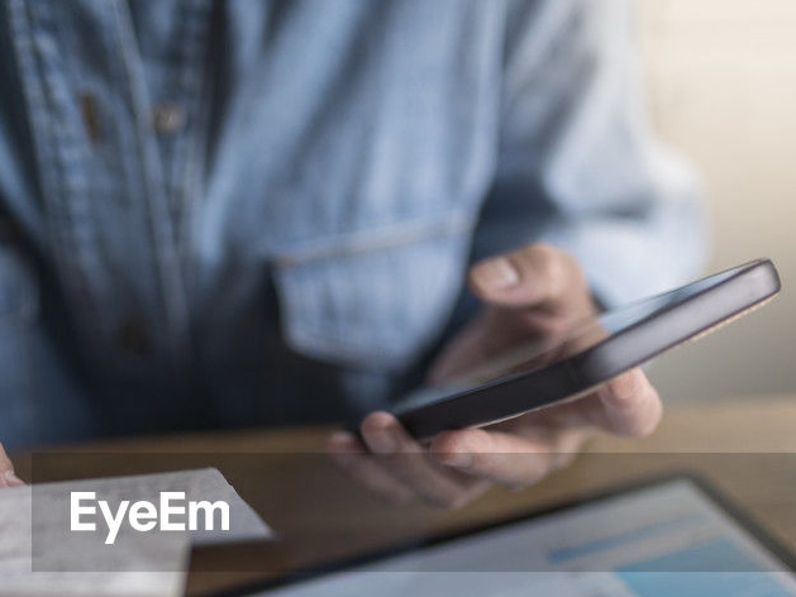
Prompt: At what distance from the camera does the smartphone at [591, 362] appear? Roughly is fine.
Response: 47 cm

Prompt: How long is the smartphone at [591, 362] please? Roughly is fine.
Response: 13 cm

